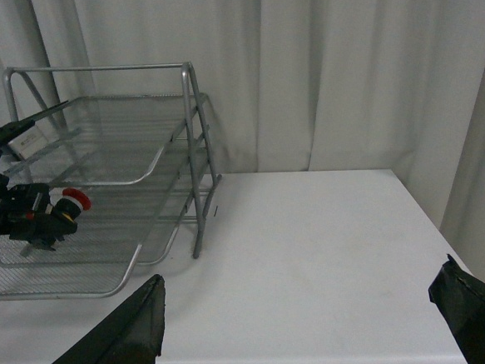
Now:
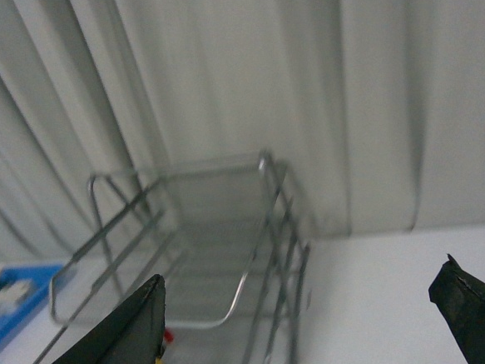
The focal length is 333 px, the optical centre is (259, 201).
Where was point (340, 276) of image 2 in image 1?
[244, 197]
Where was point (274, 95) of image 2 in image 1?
[200, 23]
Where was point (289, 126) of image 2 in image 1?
[212, 55]
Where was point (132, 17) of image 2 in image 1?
out of view
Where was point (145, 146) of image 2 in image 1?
[69, 53]
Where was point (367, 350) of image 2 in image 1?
[259, 242]
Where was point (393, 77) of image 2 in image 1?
[300, 25]
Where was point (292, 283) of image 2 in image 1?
[202, 199]
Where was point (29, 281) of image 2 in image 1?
out of view
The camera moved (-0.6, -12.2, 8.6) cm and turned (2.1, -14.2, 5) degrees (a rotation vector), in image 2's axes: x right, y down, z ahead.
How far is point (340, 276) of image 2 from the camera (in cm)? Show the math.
Same point in image 1: (244, 197)
Lens distortion: small
Corrected for the turn = (244, 197) rotated by (-2.1, 14.2, -5) degrees = (328, 207)
Shift in y = 207 − 276 = -69 px
Pixels from centre = 207 − 201 = 6 px
Depth = (focal length × move down − pixels from centre × move ahead) / shift = (333 × (-12.2) − 6 × 8.6) / (-69) = (-4062.6 − 51.6) / (-69) = -4114.2 / (-69) = 59.6 cm
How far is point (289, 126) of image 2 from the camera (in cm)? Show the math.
Same point in image 1: (212, 55)
Lens distortion: small
Corrected for the turn = (212, 55) rotated by (-2.1, 14.2, -5) degrees = (283, 71)
Shift in y = 71 − 126 = -55 px
Pixels from centre = 71 − 201 = -130 px
Depth = (focal length × move down − pixels from centre × move ahead) / shift = (333 × (-12.2) − (-130) × 8.6) / (-55) = (-4062.6 − (-1118)) / (-55) = -2944.6 / (-55) = 53.5 cm
